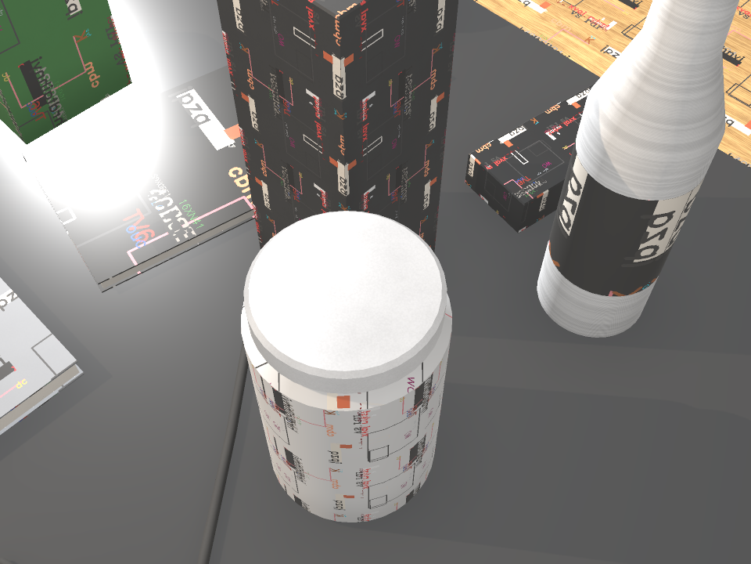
Which is nearer in depth, the spot at column 547, row 254 or the jar near column 348, row 360? Reply in plain English.
The jar near column 348, row 360 is nearer the lens.
Which is nearer in depth, the spot at column 113, row 62 or the spot at column 555, row 346? Reply in plain English.
The spot at column 555, row 346 is nearer the lens.
Which is nearer in depth, the spot at column 303, row 249 or the spot at column 513, row 322? Reply in plain English.
The spot at column 303, row 249 is nearer the lens.
Which is nearer in depth, the spot at column 11, row 436 or the spot at column 45, row 248? Reply in plain English.
The spot at column 11, row 436 is nearer the lens.
The book near column 149, row 178: less than 100 centimetres from camera? True or false?
true
what is distance between the spot at column 11, row 436 and the book near column 149, row 178
Reply in plain English.
roughly 17.2 centimetres
